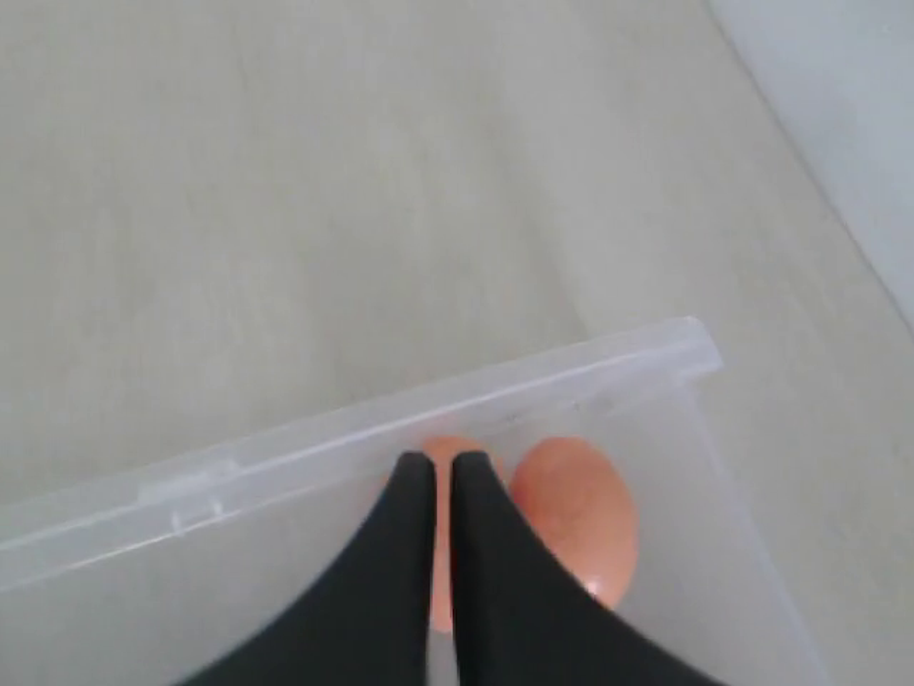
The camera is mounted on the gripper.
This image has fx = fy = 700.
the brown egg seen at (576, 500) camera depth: 22.7 cm.
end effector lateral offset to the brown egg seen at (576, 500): Right 4.1 cm.
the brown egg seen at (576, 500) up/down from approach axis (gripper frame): Down 6.4 cm.
